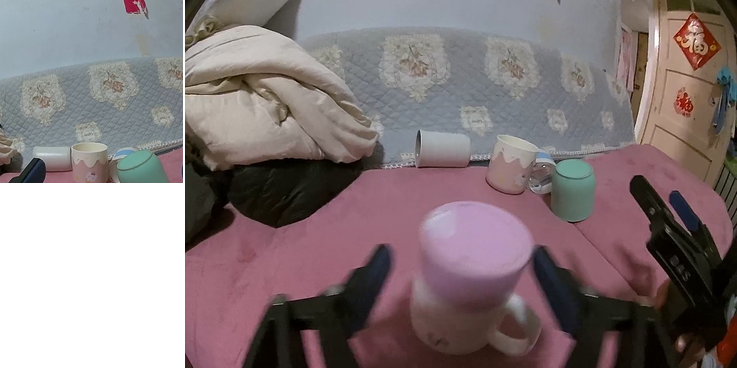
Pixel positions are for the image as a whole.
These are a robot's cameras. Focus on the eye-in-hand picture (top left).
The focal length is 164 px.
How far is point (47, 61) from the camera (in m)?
0.69
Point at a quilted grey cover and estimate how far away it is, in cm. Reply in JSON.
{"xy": [114, 97], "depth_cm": 62.9}
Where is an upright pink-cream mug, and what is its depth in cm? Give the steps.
Position in the image: (89, 165)
Opposite edges: (72, 166), (108, 165)
Apparent size = √((108 - 72)² + (166 - 165)²) = 36 px
Physical size ≈ 7.8 cm
Distance = focal length · physical size / apparent size = 164 · 7.8 / 36 = 35.5 cm
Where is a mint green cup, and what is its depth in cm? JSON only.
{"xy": [143, 182], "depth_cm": 26.0}
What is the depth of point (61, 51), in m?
0.69
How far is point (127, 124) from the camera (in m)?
0.60
